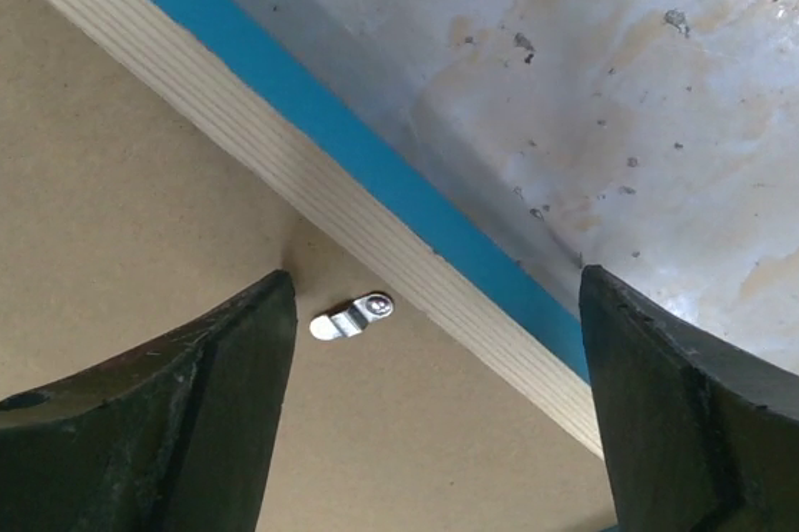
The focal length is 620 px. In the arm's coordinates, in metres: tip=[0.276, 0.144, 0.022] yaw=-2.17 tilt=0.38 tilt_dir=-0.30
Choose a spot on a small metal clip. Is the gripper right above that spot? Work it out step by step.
Small metal clip: at (341, 323)
Where the gripper would land: (437, 278)
Offset right in the picture ≈ -0.024 m
Offset up in the picture ≈ -0.014 m
Picture right, in the arm's axes = (cos(yaw), sin(yaw)) = (cos(-2.17), sin(-2.17)) = (-0.564, -0.826)
Picture up, in the arm's axes = (-sin(yaw), cos(yaw)) = (0.826, -0.564)
Move = offset right * picture right + offset up * picture up = -0.024 * (-0.564, -0.826) + (-0.014) * (0.826, -0.564) = (0.002, 0.028) m
Goal = tip + move = (0.276, 0.144) + (0.002, 0.028) = (0.278, 0.172) m
Distance to move = sqrt(0.002^2 + 0.028^2) = 0.028 m
Lined up (within 0.02 m)? 0.028 >= 0.02, so no
